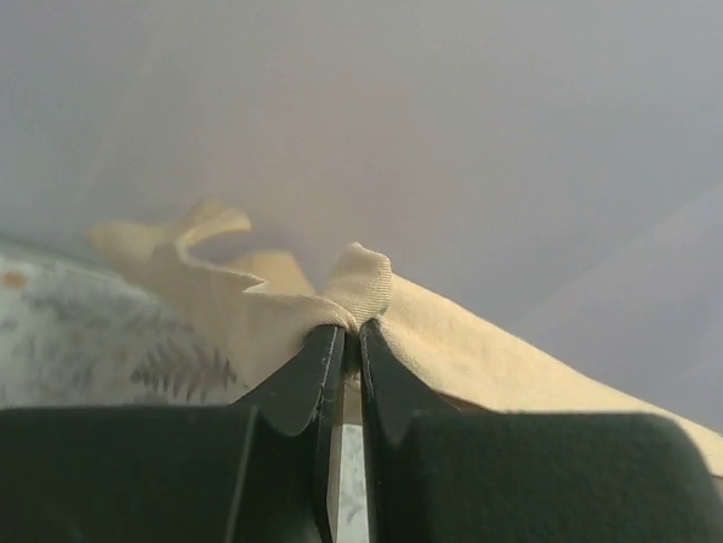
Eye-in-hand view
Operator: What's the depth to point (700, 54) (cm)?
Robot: 60.7 cm or so.
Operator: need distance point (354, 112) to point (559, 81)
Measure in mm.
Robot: Roughly 265 mm in a straight line.
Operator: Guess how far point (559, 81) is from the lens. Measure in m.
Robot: Around 0.601 m.
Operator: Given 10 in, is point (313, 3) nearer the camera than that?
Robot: No
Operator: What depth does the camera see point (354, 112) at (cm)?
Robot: It's roughly 57.7 cm from the lens.
